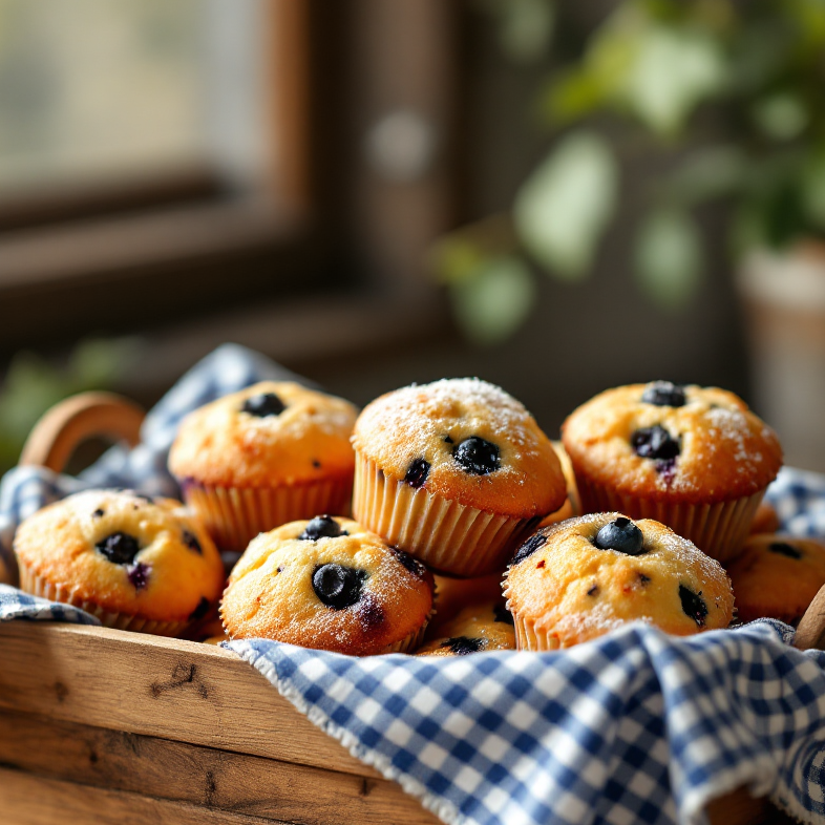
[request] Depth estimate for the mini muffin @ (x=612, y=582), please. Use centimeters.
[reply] About 49.1 centimeters from the camera.
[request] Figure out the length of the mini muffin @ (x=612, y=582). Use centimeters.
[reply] Around 5.0 centimeters, longest side.
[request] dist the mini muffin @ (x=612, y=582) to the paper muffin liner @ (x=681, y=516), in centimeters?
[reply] Approximately 5.6 centimeters.
